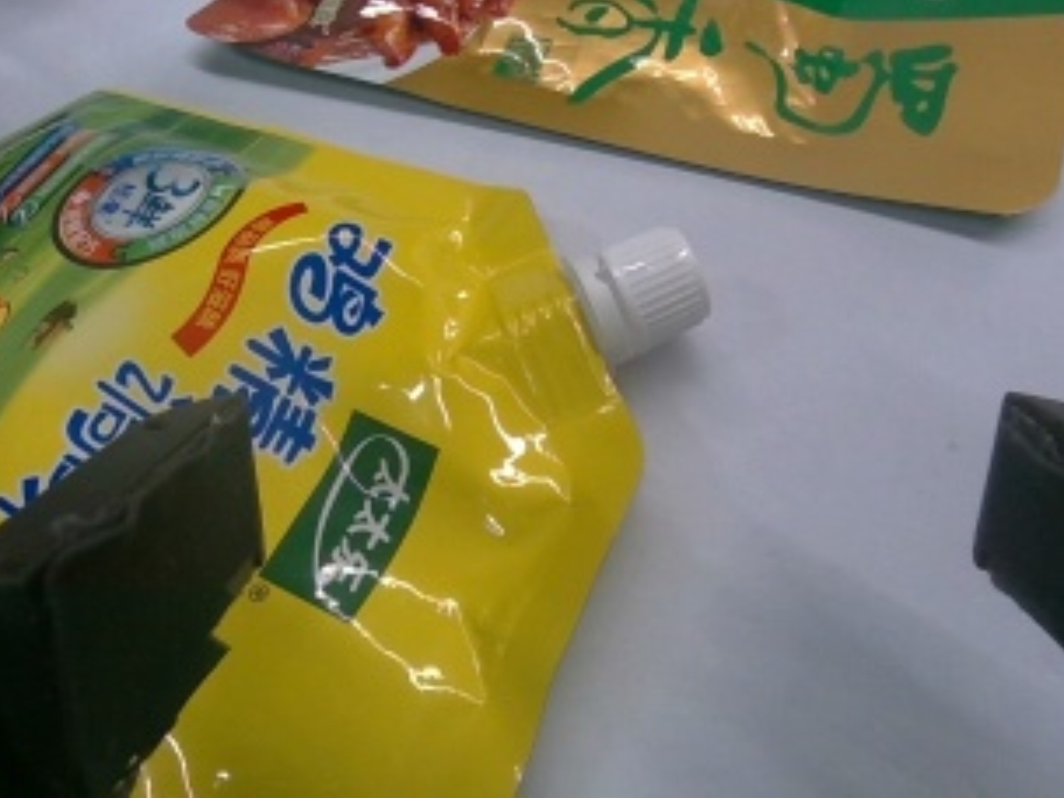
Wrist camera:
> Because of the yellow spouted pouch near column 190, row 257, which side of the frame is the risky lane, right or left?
Left.
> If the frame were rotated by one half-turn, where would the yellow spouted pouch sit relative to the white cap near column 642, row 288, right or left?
Right.
